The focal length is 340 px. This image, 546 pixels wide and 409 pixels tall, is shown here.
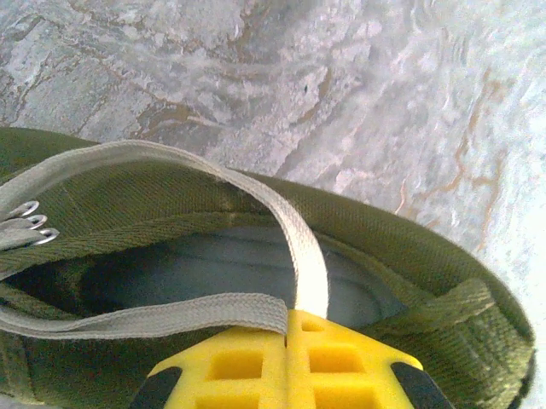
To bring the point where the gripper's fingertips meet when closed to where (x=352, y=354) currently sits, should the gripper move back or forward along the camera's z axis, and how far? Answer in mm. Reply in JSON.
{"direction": "back", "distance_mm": 23}

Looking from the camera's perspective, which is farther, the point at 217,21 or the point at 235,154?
the point at 217,21

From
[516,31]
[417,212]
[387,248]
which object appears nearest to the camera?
[387,248]

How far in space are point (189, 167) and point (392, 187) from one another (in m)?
0.089

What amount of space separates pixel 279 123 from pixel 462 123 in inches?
3.39

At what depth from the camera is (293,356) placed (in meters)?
0.067

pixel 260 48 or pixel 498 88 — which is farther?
pixel 260 48

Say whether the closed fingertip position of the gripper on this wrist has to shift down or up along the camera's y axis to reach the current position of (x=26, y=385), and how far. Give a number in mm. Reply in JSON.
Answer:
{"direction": "down", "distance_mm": 23}

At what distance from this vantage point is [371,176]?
15.1 cm

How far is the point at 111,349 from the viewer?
0.104 m

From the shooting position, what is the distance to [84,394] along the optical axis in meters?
0.104

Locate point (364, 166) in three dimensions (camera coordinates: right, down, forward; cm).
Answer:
(4.0, -1.8, 15.4)

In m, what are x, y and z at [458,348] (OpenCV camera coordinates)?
(0.039, 0.031, 0.072)

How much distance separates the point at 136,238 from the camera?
0.317ft

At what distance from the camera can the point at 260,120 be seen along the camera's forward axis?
172mm

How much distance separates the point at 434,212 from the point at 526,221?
3.5 centimetres

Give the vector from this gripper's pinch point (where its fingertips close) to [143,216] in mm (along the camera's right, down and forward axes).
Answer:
(-42, -32, 9)

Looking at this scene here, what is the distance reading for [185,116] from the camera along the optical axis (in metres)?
0.181

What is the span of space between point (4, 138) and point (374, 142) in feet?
0.547

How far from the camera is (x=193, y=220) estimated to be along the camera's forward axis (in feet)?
0.333

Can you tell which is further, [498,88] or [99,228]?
[498,88]

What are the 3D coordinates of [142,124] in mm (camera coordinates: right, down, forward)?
(-74, -44, 184)

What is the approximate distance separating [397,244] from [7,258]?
0.107m

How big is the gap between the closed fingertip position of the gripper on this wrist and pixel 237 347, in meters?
0.023

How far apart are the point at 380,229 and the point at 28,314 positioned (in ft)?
0.324

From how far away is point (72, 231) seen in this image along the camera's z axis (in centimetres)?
9.9

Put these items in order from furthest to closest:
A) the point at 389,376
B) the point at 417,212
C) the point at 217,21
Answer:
1. the point at 217,21
2. the point at 417,212
3. the point at 389,376
